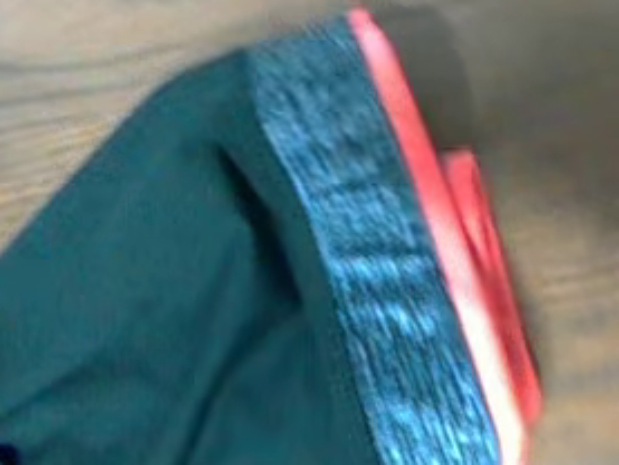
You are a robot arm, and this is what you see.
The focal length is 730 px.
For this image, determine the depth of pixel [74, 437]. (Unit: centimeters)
Roughly 27.2 cm.

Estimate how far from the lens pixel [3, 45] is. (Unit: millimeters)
I'd say 339 mm.

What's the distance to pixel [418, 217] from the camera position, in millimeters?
It's 226 mm away.

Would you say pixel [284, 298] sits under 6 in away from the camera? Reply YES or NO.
NO.

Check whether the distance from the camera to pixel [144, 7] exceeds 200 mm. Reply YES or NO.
YES.

